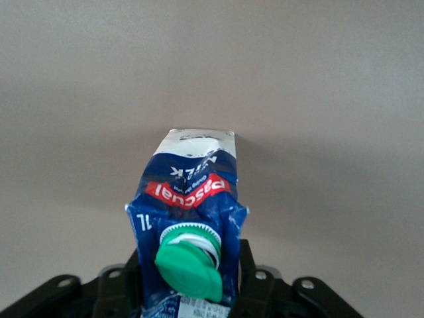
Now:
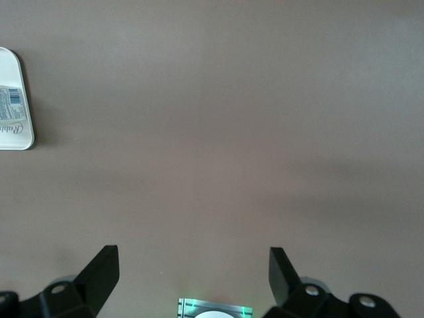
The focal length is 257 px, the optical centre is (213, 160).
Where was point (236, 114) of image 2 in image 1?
hidden
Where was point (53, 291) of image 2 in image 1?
on the gripper
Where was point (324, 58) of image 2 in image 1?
[391, 71]
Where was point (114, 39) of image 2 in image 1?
out of view
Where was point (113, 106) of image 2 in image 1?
out of view
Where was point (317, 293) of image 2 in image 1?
on the gripper
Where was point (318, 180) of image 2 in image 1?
[342, 261]
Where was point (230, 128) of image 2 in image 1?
hidden
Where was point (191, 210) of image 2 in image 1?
hidden
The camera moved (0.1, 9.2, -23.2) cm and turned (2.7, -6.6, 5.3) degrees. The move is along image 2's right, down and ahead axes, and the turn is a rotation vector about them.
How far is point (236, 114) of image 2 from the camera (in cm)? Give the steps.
In image 1: hidden, so can't triangulate
Depth ≈ 53.1 cm
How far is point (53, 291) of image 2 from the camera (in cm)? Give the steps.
In image 1: it moves with the camera, so can't triangulate
Depth ≈ 10.3 cm
